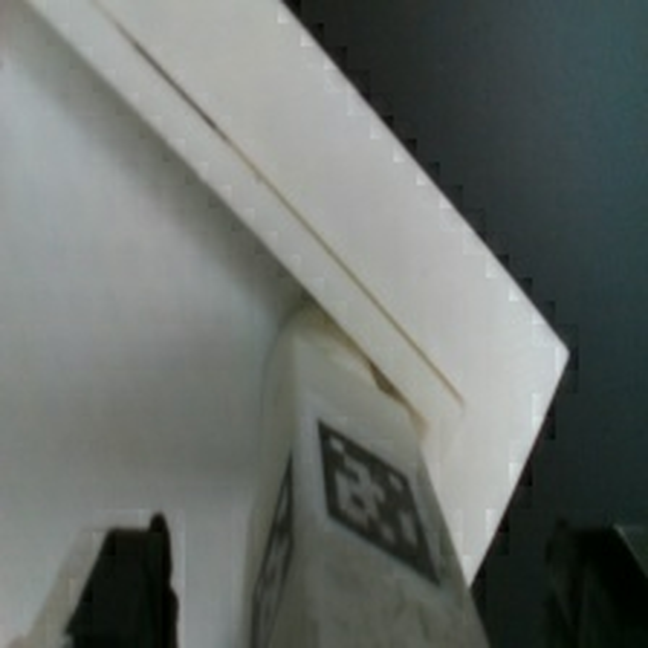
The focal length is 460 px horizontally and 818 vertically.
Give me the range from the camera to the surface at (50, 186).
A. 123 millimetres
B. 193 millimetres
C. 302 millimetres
A

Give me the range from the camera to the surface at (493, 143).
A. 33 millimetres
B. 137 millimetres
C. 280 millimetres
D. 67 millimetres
B

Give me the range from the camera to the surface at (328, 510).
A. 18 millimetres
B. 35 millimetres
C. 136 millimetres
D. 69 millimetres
D

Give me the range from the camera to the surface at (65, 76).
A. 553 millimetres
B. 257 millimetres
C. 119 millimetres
C

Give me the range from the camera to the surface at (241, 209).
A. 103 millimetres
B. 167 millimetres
A

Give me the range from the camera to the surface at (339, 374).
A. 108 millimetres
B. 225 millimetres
A

